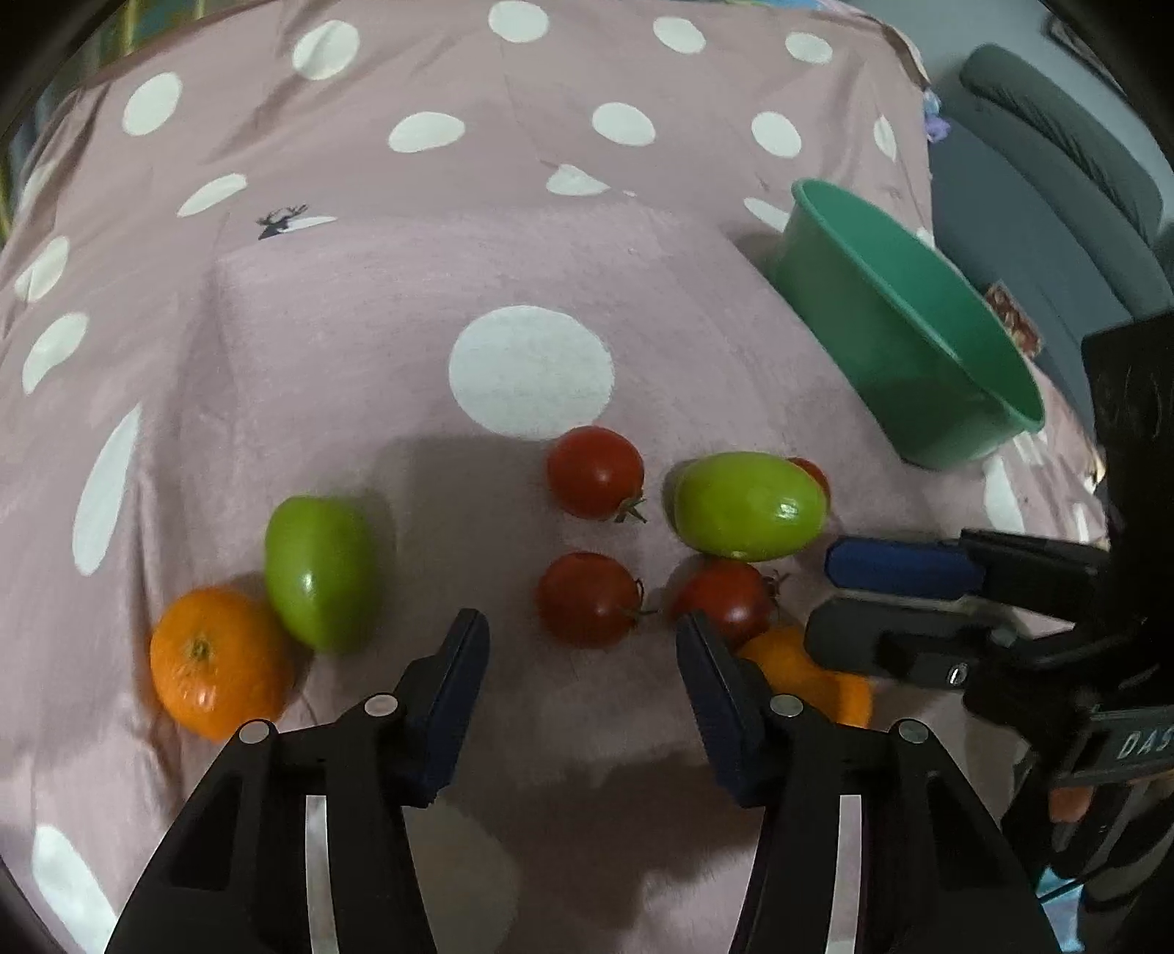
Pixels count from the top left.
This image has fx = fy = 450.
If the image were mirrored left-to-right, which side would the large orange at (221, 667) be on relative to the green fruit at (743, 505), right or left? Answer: right
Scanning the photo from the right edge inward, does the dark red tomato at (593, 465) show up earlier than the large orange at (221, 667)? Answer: yes
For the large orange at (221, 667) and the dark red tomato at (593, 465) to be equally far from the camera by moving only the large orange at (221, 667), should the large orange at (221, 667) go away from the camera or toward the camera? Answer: away from the camera
